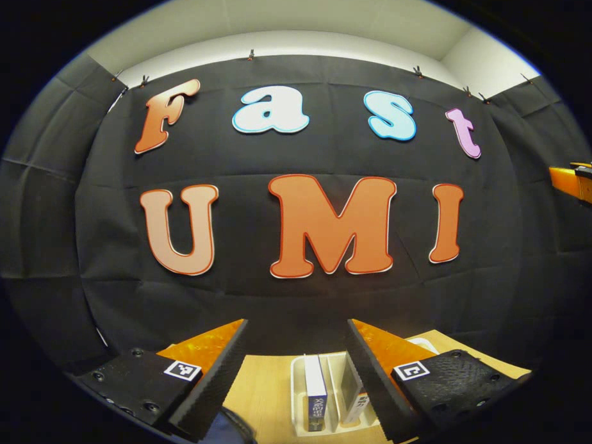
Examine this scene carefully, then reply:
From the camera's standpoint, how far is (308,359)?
34.4 cm

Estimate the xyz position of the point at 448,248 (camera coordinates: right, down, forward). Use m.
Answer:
(0.574, 0.113, 0.609)

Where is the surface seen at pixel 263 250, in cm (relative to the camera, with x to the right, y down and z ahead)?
(-9.8, 9.5, 59.7)

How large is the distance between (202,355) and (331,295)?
0.570 metres

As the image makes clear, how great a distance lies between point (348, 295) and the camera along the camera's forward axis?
603mm

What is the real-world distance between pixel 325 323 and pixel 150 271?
0.667m

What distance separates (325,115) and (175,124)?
546 millimetres

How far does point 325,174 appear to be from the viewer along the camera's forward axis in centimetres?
59.7

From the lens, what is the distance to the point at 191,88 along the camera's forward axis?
58.2 centimetres

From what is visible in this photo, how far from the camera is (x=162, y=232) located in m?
0.592

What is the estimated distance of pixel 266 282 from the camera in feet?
1.966

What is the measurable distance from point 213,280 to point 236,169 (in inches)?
16.04

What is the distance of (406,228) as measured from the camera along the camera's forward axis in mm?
605

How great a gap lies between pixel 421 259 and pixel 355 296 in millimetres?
276

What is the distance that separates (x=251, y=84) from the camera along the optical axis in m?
0.600

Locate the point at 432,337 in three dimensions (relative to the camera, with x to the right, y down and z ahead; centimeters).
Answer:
(55.3, 52.7, 56.2)

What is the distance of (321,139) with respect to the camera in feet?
1.953

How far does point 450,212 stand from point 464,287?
1.277 ft
